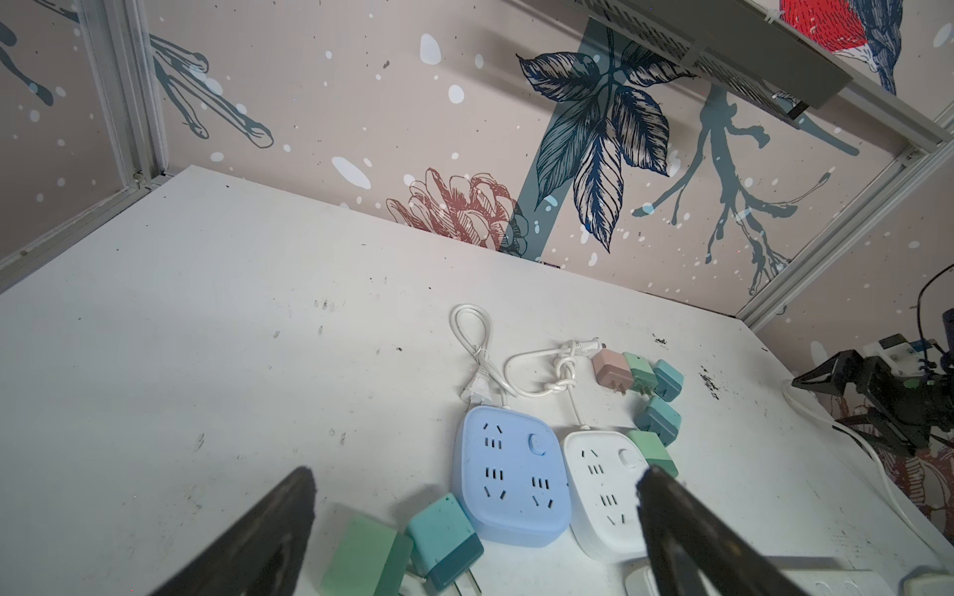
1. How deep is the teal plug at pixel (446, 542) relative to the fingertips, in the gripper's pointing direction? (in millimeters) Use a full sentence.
Measured along the approach axis, the fingertips are short of the teal plug at pixel (446, 542) by 72 mm.
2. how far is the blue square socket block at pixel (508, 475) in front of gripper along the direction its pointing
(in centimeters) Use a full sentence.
The approach-axis offset between the TCP and the blue square socket block at pixel (508, 475) is 12.3 cm.
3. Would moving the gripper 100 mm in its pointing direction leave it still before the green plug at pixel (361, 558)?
No
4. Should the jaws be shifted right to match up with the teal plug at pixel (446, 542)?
No
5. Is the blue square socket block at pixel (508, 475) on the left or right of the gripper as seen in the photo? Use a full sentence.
To reach the blue square socket block at pixel (508, 475), the hand has to go right.
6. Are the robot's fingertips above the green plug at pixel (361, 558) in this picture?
Yes.
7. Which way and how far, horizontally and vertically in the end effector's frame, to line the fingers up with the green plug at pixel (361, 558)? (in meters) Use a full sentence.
To center the green plug at pixel (361, 558) on the tool axis, the gripper moves 0.069 m to the left and 0.145 m down.
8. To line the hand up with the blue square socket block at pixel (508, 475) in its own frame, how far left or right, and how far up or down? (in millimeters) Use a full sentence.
The in-plane displacement from the gripper axis to the blue square socket block at pixel (508, 475) amounts to 30 mm to the right and 165 mm down.
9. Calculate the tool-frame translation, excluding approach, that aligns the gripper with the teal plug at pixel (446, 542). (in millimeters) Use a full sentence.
To line the gripper up with the teal plug at pixel (446, 542) in its own frame, it should move 18 mm to the left and 160 mm down.
